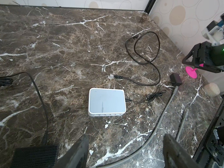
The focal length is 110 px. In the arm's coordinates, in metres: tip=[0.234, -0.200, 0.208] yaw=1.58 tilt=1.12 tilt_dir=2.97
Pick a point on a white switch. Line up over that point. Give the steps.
White switch: pixel (106, 102)
Where the gripper would land: (93, 154)
Gap right in the picture ~ 0.016 m
Gap up in the picture ~ 0.112 m
Picture right, in the arm's axes = (cos(yaw), sin(yaw)) = (cos(1.58), sin(1.58)) = (-0.009, 1.000)
Picture up, in the arm's axes = (-sin(yaw), cos(yaw)) = (-1.000, -0.009)
Move = gap right * picture right + gap up * picture up = 0.016 * (-0.009, 1.000) + 0.112 * (-1.000, -0.009) = (-0.112, 0.015) m
Goal = tip + move = (0.234, -0.200) + (-0.112, 0.015) = (0.122, -0.185) m
Length of the move = sqrt((-0.112)**2 + 0.015**2) = 0.113 m
Lined up to begin with (within 0.02 m)? 0.113 >= 0.02, so no
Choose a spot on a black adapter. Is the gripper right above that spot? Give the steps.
Black adapter: pixel (175, 79)
Where the gripper would land: (93, 154)
Gap right in the picture ~ 0.305 m
Gap up in the picture ~ 0.256 m
Picture right, in the arm's axes = (cos(yaw), sin(yaw)) = (cos(1.58), sin(1.58)) = (-0.009, 1.000)
Picture up, in the arm's axes = (-sin(yaw), cos(yaw)) = (-1.000, -0.009)
Move = gap right * picture right + gap up * picture up = 0.305 * (-0.009, 1.000) + 0.256 * (-1.000, -0.009) = (-0.259, 0.303) m
Goal = tip + move = (0.234, -0.200) + (-0.259, 0.303) = (-0.025, 0.103) m
Length of the move = sqrt((-0.259)**2 + 0.303**2) = 0.399 m
Lined up (within 0.02 m)? 0.399 >= 0.02, so no
